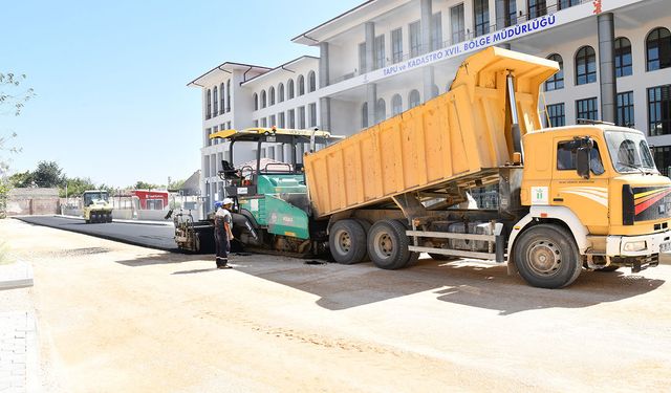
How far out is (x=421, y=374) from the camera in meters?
4.28

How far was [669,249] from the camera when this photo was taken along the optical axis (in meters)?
7.58

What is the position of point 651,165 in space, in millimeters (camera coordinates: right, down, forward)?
(4667, -464, 7793)

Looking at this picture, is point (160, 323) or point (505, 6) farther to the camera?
point (505, 6)

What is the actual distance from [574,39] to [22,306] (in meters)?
21.8

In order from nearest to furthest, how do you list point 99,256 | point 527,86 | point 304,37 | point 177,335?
point 177,335 → point 527,86 → point 99,256 → point 304,37

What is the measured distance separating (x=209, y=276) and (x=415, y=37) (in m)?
21.6

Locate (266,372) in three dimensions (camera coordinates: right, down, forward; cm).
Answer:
(-57, 147, 441)

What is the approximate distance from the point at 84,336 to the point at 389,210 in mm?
6305

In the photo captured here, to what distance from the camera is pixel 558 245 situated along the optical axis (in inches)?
294

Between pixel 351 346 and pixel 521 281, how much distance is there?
4.33m

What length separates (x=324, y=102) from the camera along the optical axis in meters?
32.2

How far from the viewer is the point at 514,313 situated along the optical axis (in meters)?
6.26

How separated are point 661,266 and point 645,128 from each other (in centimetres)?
1281

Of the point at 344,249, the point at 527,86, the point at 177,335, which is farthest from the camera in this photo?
the point at 344,249

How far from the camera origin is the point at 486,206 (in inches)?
406

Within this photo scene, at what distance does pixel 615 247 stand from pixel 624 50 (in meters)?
17.1

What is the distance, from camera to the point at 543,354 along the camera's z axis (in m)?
4.70

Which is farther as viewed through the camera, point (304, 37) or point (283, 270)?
point (304, 37)

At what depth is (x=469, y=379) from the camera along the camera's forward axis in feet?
13.6

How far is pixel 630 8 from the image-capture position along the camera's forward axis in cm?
1828

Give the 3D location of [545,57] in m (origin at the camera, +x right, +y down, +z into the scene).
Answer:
(9.17, -6.08, 23.03)
